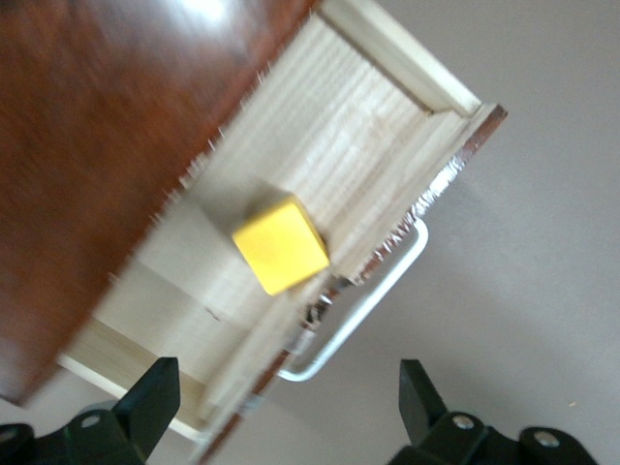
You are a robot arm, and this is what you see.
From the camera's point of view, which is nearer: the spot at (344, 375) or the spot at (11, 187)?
spot at (11, 187)
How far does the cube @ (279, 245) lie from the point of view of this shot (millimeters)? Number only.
260
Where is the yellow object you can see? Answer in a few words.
Inside the open drawer
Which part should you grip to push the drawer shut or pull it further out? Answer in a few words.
The white handle on its front
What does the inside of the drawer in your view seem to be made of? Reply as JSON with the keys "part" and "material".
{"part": "drawer interior", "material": "wood"}
